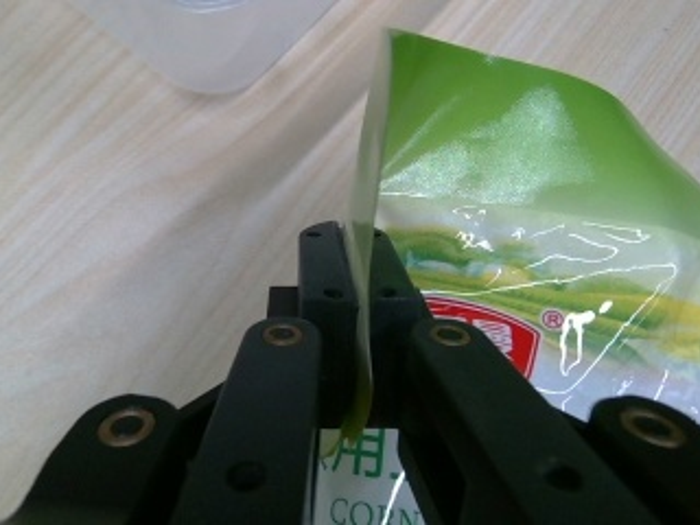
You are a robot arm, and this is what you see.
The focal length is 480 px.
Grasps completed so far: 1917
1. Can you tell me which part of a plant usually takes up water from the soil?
The roots usually take up water from the soil.
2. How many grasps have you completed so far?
I have completed 1917 grasps so far.
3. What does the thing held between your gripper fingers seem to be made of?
It seems to be made of thin, glossy plastic film.
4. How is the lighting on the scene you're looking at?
The scene is fairly bright, with strong white reflections where light glints off the shiny surface on the right.
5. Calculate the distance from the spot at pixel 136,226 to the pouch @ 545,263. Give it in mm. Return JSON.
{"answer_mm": 129}
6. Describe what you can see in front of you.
My black gripper is pinching the edge of a shiny printed packet with a green top, above a pale wood-grain surface, with part of a translucent container at the upper left.
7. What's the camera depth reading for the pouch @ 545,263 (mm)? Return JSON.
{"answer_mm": 157}
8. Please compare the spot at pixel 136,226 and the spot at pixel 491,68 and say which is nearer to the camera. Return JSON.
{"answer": "spot at pixel 136,226"}
